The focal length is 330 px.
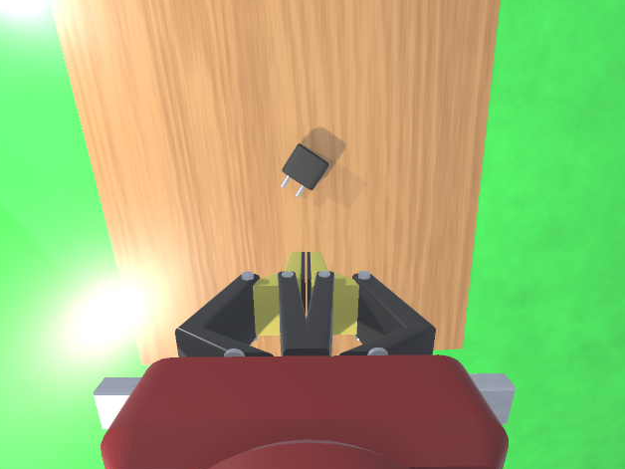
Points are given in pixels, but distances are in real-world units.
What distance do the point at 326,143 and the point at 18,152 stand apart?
338 mm

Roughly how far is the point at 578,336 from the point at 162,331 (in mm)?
554

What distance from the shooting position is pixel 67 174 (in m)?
0.373

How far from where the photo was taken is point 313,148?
368 millimetres

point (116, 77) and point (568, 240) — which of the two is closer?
point (116, 77)

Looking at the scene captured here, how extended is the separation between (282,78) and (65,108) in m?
0.231

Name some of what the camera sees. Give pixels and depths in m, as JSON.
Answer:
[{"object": "plug", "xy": [304, 168], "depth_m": 0.350}]

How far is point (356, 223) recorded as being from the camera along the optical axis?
1.297ft

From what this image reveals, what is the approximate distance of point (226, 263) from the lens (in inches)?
16.08

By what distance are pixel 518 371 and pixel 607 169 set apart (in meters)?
0.283

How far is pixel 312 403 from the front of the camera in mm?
60

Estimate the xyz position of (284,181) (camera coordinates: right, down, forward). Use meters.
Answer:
(-0.031, -0.058, 0.365)

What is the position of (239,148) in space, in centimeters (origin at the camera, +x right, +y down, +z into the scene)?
(-8.0, -9.4, 36.7)

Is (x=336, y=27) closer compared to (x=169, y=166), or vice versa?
(x=336, y=27)

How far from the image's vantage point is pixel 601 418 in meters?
0.495

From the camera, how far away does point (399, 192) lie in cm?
38.5

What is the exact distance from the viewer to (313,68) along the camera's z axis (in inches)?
13.52
